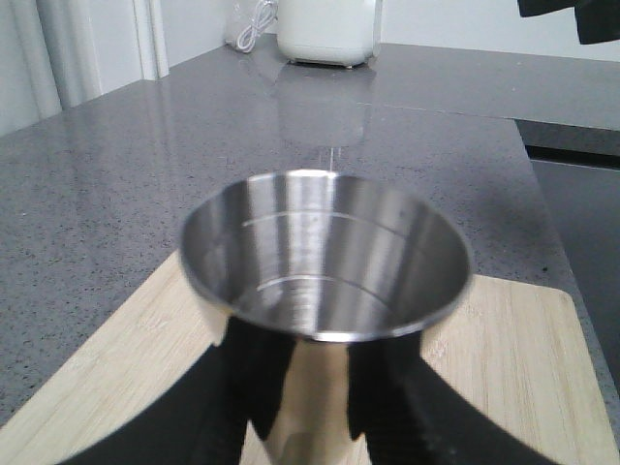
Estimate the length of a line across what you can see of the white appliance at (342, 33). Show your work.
Real span: about 21.3 cm
Edge pixels: (277, 33), (380, 33)
Apparent span = 380 - 277 = 103 px
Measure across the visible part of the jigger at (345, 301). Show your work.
Real span: about 4.1 cm
Edge pixels: (217, 346), (470, 259)
Apparent span = sqrt((470 - 217)^2 + (346 - 259)^2) = 268 px
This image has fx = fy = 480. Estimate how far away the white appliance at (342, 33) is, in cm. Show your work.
Distance from the camera = focal length * real span / apparent span = 480 * 21.3 / 103 = 99.3 cm
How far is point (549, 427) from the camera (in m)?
0.23
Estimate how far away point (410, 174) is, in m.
0.54
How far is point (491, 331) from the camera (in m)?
0.29
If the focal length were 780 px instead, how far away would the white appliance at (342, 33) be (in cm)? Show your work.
Distance from the camera = focal length * real span / apparent span = 780 * 21.3 / 103 = 161.3 cm
